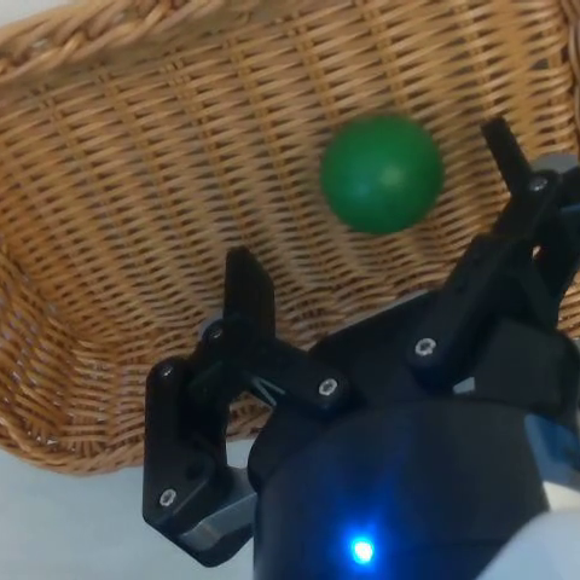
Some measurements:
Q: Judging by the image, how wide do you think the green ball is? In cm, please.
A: The true width of the green ball is 4.5 centimeters.
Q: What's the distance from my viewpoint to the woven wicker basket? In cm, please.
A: Looking through the camera, the woven wicker basket is about 28.8 centimeters away.
